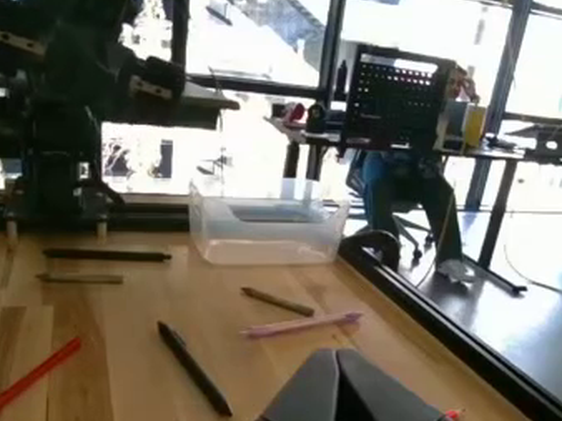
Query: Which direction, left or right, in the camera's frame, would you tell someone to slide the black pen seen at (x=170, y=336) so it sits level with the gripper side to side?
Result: Right.
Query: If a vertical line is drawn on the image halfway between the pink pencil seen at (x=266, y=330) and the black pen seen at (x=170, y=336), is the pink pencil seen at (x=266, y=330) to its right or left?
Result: Right.
